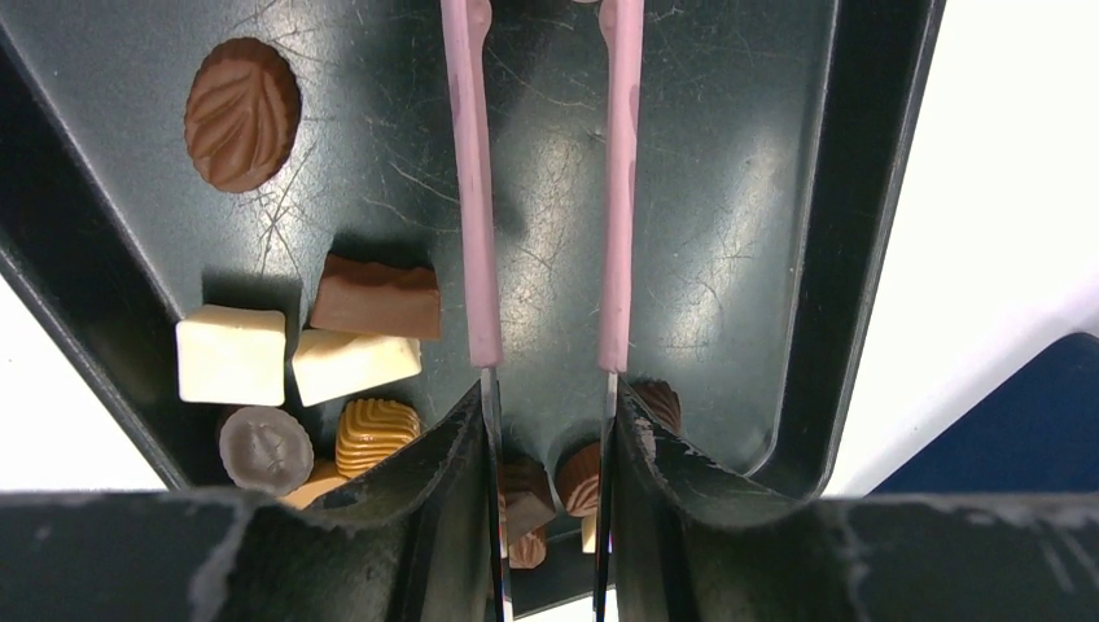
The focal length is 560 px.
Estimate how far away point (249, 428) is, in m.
0.171
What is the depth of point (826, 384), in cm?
22.9
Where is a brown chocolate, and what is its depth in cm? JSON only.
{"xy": [241, 115], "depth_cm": 12.8}
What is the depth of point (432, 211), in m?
0.168
